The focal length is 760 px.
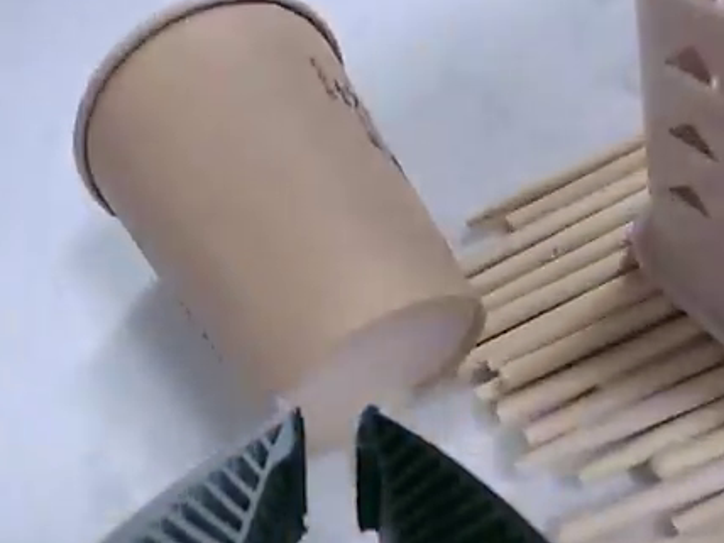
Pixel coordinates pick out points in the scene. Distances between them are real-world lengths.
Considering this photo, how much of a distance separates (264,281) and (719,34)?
85 mm

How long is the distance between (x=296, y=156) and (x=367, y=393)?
5.3cm

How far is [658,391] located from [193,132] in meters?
0.11

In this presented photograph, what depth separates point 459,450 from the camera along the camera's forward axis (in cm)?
17.2

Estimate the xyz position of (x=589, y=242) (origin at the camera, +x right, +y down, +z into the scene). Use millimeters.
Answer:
(54, -7, 182)

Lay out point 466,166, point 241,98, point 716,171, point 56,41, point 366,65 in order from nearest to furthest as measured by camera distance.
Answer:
point 716,171 < point 241,98 < point 466,166 < point 366,65 < point 56,41

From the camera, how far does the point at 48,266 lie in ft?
0.79

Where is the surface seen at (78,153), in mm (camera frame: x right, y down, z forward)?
(-65, -27, 176)

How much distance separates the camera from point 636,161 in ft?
0.62

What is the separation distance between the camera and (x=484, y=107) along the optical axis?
220 millimetres

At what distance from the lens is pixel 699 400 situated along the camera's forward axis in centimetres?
15.4

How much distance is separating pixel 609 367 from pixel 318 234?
70 mm

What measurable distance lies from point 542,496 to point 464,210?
0.08 meters

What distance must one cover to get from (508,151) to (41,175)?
6.29 inches

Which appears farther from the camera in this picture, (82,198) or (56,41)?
(56,41)

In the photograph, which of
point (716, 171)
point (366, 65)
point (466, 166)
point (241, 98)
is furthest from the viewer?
point (366, 65)

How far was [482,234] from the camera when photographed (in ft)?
0.65

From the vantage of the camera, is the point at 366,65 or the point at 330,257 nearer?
the point at 330,257

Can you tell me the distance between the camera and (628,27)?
0.719 feet

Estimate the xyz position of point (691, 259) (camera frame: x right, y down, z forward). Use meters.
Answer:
(0.065, -0.002, 0.152)

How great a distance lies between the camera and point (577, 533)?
15.5 centimetres

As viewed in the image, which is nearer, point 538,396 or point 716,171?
point 716,171

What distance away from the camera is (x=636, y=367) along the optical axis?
0.16 m
